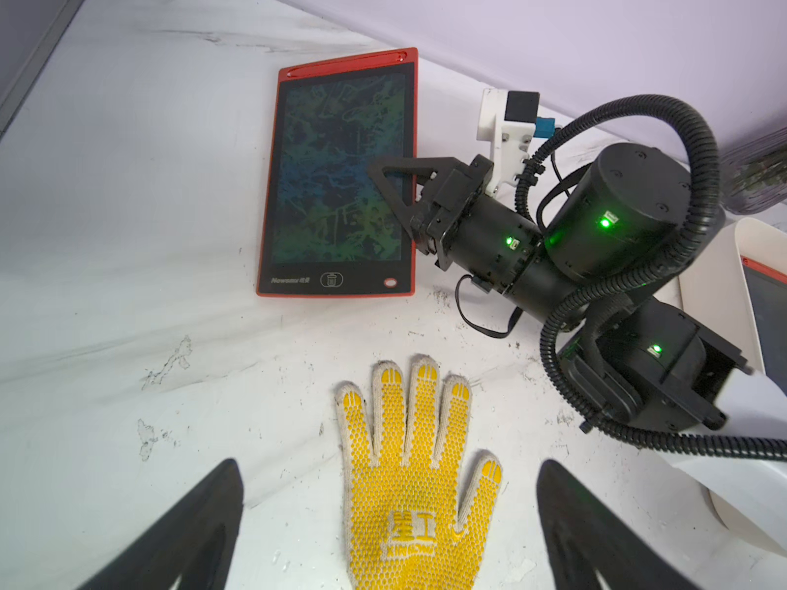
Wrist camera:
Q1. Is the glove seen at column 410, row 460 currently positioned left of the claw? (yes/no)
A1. No.

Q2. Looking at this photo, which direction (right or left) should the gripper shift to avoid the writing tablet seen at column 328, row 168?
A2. Right.

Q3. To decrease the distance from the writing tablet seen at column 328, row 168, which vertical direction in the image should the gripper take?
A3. Up.

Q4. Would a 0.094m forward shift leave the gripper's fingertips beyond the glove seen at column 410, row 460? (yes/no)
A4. No.

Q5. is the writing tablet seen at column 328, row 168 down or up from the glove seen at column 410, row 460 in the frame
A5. Up.

